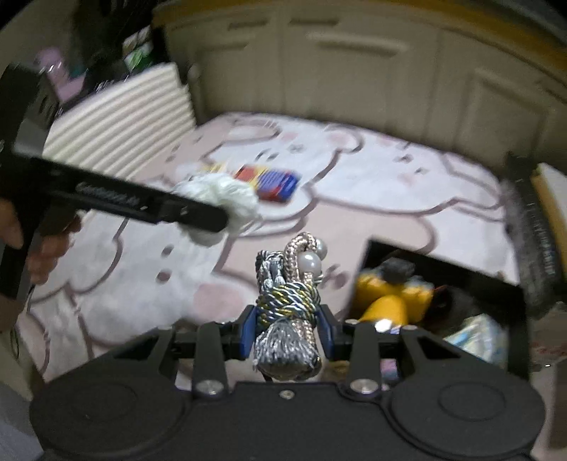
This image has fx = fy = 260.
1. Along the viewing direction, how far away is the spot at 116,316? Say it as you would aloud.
Eleven inches
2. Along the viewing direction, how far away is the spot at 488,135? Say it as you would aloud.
Sixteen inches
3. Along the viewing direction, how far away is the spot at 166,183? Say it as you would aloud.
Eighteen inches
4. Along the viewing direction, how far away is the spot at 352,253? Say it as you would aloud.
Thirteen inches
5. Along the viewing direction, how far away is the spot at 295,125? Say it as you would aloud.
Twenty-two inches
